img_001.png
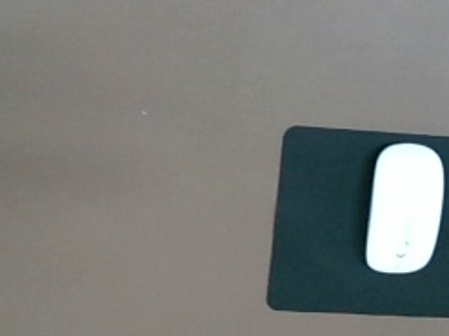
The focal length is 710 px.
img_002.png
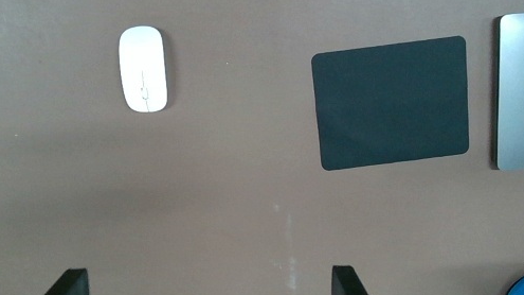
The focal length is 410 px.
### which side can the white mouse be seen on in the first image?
Right

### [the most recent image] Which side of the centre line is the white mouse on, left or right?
Left

